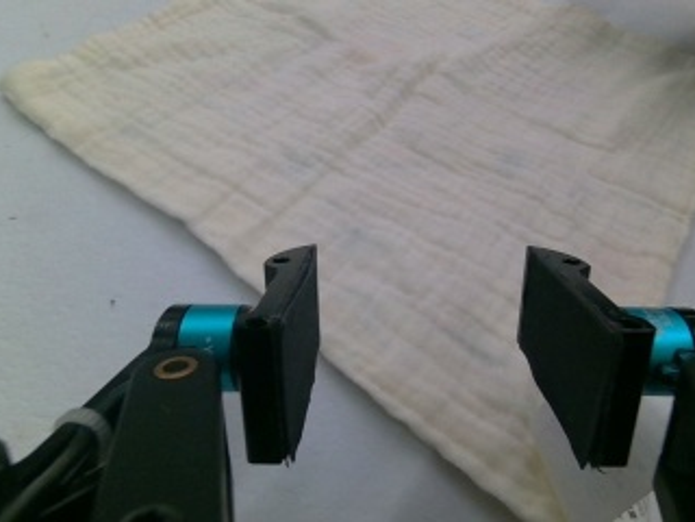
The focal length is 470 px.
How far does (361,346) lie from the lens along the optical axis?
0.15 meters

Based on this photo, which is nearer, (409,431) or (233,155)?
(409,431)

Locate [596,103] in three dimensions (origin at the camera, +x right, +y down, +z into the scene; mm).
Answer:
(134, -85, 246)

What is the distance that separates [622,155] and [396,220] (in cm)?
12.3

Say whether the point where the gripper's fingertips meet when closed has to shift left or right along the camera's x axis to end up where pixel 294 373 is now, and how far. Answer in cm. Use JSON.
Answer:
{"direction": "left", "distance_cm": 2.6}

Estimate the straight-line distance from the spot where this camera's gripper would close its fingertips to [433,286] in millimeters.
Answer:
58

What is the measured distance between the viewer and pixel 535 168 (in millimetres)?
211

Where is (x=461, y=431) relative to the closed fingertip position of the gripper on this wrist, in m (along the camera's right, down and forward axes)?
(0.017, 0.043, 0.025)

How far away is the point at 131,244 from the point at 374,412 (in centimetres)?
10.6

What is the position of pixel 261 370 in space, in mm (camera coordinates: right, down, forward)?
(-13, 17, 75)

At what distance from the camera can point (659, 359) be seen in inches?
2.84

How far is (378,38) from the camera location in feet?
0.91

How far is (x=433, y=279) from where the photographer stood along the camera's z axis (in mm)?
171

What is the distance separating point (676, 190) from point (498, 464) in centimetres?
16.0

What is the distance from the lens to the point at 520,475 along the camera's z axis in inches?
5.13

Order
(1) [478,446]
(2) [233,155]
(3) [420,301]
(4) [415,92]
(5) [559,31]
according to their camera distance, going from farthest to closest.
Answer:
(5) [559,31]
(4) [415,92]
(2) [233,155]
(3) [420,301]
(1) [478,446]

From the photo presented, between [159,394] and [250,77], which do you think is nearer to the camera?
[159,394]

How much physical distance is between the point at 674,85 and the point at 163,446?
0.32 meters

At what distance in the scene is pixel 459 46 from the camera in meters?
0.28

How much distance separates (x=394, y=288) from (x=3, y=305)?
5.04 inches

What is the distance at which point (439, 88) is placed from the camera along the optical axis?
247 millimetres

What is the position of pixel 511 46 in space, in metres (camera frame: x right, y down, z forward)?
(0.100, -0.130, 0.280)

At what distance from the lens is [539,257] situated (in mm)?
96

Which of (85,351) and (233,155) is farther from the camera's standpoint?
(233,155)

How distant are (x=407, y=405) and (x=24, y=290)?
0.13m

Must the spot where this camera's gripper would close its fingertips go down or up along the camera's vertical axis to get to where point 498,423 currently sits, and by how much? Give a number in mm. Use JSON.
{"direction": "down", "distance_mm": 41}

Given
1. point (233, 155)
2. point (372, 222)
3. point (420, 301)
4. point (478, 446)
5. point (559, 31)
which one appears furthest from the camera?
point (559, 31)
